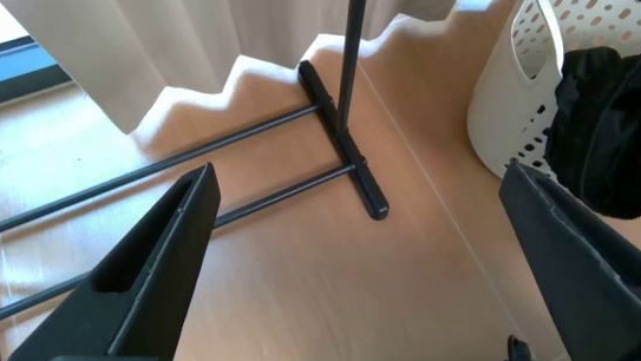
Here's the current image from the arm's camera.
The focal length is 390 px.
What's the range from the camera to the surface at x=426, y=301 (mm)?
750 mm

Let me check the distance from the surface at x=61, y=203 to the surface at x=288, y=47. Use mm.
575 mm

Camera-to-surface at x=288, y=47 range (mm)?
885 mm

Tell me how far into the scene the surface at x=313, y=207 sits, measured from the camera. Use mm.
828 mm

